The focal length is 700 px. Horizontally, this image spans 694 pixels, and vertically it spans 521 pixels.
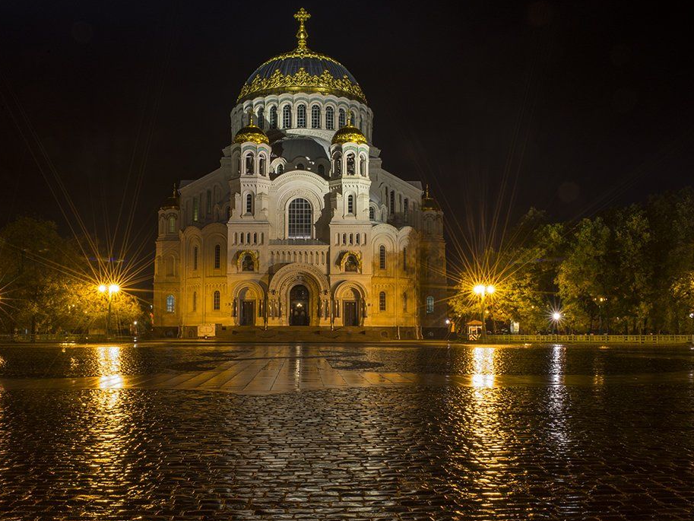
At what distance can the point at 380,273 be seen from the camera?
2536 inches

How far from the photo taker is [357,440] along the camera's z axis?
928cm

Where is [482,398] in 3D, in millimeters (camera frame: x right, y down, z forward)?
(2792, 2864, 14523)

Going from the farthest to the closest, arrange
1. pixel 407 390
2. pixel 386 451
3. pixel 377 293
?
pixel 377 293 → pixel 407 390 → pixel 386 451

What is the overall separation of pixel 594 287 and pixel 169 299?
38.8 m

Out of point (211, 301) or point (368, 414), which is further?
point (211, 301)

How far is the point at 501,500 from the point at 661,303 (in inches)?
2014

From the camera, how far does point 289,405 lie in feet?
42.7

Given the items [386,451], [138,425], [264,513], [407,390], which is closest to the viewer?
[264,513]

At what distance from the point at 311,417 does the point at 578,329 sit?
159 ft

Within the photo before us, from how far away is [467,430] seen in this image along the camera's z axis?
1025cm

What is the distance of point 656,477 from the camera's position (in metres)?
7.31

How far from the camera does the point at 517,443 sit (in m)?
9.28

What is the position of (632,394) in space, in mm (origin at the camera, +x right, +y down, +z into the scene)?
(6215, 2926, 15506)

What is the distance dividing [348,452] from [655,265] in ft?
163

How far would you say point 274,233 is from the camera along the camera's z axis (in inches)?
2554

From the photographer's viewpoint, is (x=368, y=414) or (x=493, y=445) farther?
(x=368, y=414)

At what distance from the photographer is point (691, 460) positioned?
821 centimetres

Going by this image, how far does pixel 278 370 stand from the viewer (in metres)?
22.2

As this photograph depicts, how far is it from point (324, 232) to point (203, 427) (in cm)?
5515

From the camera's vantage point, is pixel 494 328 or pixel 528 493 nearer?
pixel 528 493

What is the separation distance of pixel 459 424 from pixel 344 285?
52054 millimetres

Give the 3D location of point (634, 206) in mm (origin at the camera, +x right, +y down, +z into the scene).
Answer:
(21564, -4042, 53697)
